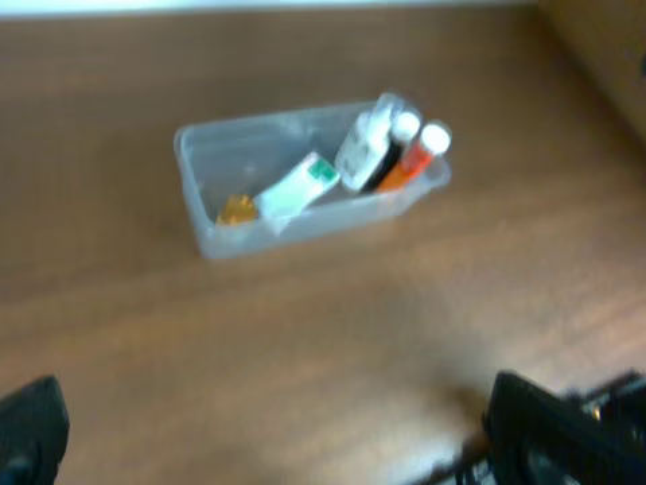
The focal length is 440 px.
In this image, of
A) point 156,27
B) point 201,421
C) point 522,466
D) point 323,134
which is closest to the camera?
point 522,466

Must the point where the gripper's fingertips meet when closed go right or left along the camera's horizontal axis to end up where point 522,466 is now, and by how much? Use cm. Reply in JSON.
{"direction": "right", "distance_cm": 4.9}

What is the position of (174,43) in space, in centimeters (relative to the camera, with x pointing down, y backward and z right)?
(-29.9, -63.6, -22.4)

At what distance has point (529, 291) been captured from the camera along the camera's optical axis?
0.648 metres

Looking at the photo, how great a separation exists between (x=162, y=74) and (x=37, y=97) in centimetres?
16.7

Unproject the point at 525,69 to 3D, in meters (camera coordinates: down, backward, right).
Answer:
(-0.337, -0.889, 0.392)

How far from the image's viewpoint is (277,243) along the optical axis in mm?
537

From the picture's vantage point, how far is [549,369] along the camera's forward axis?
603mm

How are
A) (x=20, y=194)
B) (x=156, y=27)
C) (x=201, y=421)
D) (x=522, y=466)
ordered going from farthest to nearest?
(x=156, y=27) > (x=20, y=194) > (x=201, y=421) > (x=522, y=466)

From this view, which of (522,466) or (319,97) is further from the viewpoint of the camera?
(319,97)

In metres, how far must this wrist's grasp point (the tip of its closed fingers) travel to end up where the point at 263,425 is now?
0.397

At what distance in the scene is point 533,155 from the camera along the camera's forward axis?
781mm

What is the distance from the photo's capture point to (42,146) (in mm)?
502

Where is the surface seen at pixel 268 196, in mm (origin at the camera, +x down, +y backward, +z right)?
(-57, -536, -68)

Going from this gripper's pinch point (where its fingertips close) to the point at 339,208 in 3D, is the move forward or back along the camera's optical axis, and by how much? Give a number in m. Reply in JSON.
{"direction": "forward", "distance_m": 0.390}

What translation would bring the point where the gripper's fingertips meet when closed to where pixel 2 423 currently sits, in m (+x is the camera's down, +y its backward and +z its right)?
(-0.003, 0.026, -0.044)

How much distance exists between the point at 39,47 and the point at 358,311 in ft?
1.826

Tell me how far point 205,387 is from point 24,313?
20.2cm

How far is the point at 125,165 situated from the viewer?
1.732 ft

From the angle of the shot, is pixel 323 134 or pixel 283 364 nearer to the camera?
pixel 283 364

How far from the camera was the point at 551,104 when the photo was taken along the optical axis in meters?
0.863

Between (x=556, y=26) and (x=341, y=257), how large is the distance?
2.664 feet

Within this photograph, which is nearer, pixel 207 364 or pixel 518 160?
pixel 207 364

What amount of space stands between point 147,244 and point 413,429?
37.3 cm

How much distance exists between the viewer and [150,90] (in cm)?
58.7

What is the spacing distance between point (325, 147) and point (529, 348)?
15.14 inches

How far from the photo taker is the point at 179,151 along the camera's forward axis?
44.9cm
